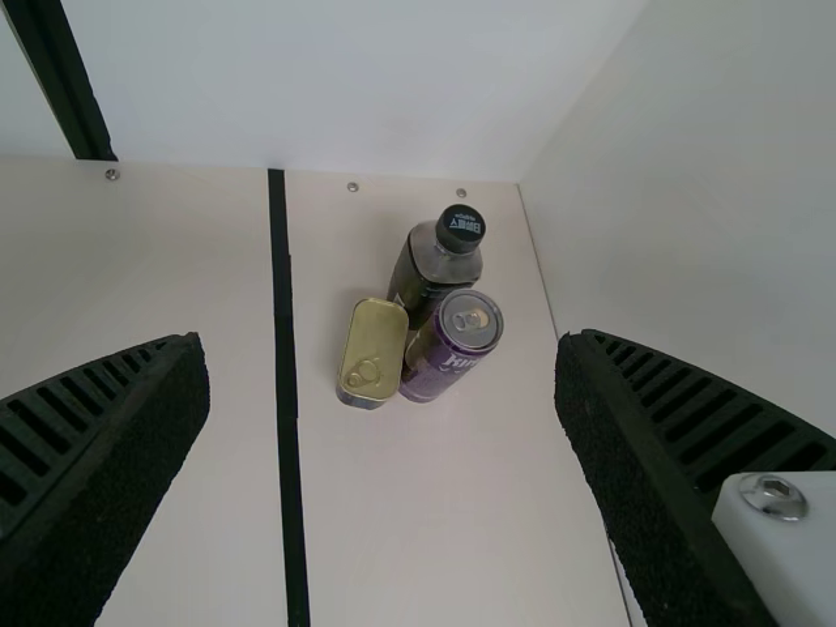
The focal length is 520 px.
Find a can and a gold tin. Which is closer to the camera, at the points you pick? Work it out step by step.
Can: pixel (463, 329), depth: about 40.1 cm
Gold tin: pixel (372, 358), depth: about 48.3 cm
Compare the depths: 40.1 < 48.3
Closer to the camera: can
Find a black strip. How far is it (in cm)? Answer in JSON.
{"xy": [39, 22], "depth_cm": 40.5}
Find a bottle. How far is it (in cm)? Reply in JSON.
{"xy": [439, 261], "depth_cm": 44.7}
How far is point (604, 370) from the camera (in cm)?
9.2
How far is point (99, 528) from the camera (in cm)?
7.2
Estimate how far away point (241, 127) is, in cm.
53.2
